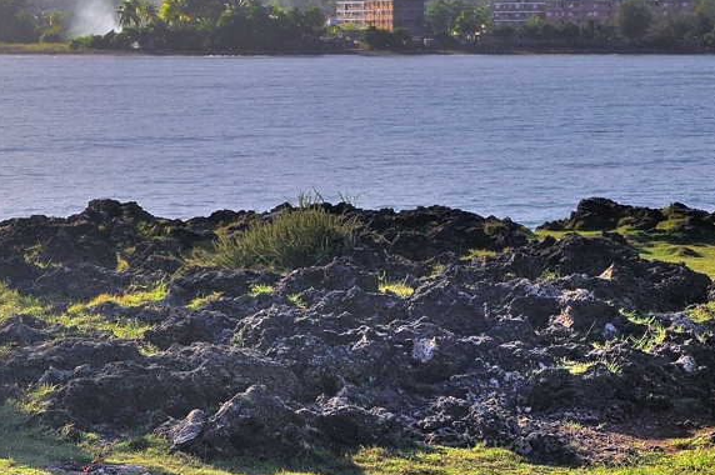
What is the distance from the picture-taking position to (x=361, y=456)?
8.71 m

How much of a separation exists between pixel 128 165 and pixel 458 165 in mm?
11435

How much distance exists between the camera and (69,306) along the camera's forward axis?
13671mm

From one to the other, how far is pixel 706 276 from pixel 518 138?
4327cm

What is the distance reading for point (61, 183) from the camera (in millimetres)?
39693

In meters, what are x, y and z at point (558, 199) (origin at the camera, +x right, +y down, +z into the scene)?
(5.37, -1.03, 35.57)

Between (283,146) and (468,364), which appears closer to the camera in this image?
(468,364)

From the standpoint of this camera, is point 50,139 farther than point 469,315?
Yes

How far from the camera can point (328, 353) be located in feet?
34.1

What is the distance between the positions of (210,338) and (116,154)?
38992 mm

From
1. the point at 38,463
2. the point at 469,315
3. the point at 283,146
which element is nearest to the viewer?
the point at 38,463

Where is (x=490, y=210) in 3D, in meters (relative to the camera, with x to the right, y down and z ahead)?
(3.28, -0.67, 32.64)

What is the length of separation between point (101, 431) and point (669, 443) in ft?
12.9

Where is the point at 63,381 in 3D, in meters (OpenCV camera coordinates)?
(-2.20, 1.08, 9.70)

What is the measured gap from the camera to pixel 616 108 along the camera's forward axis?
253 feet

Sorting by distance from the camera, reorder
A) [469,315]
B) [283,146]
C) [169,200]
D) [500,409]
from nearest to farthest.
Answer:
1. [500,409]
2. [469,315]
3. [169,200]
4. [283,146]

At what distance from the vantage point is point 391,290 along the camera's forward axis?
46.7ft

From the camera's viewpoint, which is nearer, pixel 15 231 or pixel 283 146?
pixel 15 231

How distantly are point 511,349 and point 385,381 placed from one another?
1.31m

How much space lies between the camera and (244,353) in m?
10.1

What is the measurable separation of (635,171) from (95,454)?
37073 millimetres

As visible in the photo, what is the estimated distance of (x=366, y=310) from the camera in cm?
1238

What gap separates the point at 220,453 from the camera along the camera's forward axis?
8.49 m
